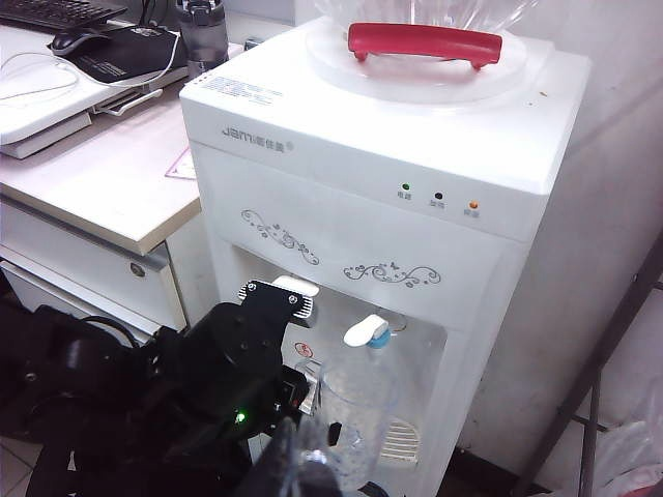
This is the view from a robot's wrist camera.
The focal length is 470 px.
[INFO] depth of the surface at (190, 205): 0.619 m
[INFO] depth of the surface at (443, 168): 0.313 m
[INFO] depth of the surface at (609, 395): 0.735 m
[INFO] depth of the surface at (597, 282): 0.642 m
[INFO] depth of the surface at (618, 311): 0.636 m
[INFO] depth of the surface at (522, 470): 0.960 m
